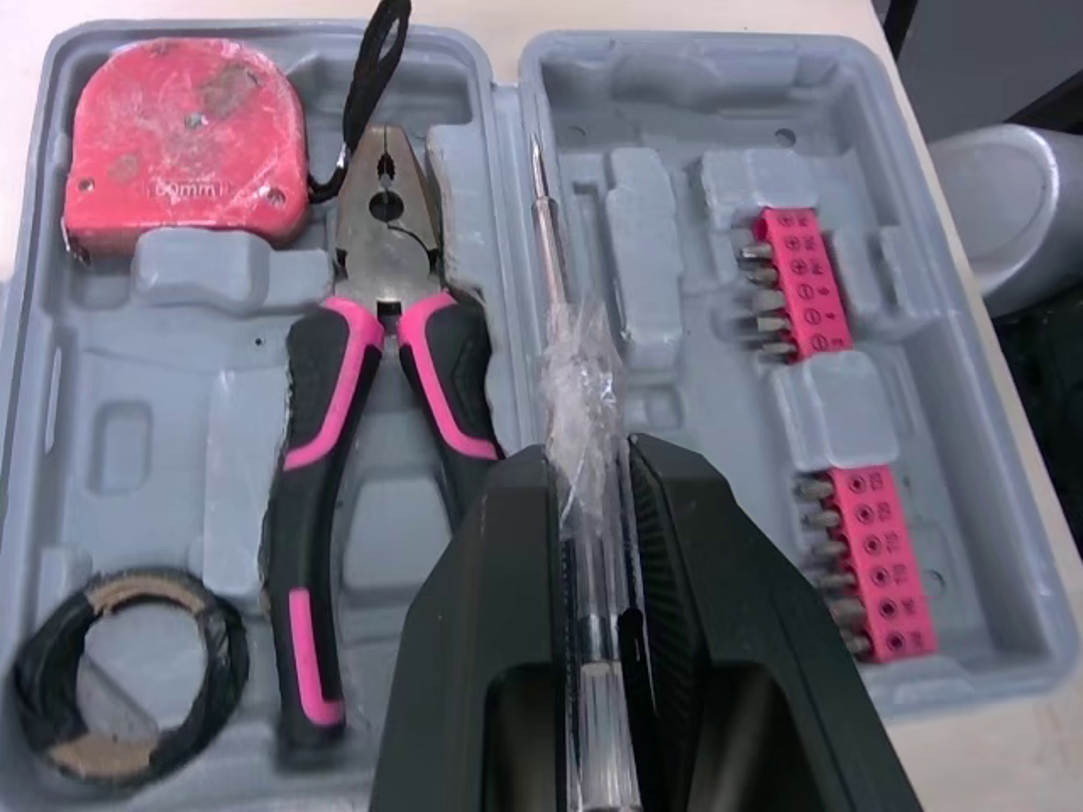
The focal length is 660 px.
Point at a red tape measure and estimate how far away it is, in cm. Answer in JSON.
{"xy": [183, 144], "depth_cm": 17.4}
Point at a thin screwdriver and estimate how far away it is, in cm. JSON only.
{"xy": [549, 256], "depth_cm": 13.5}
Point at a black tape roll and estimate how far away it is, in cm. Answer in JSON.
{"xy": [127, 677], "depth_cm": 14.5}
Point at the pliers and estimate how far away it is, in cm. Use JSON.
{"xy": [381, 322], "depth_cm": 17.2}
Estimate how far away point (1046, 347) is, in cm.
29.7
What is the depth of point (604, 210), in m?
0.186
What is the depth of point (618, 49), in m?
0.200
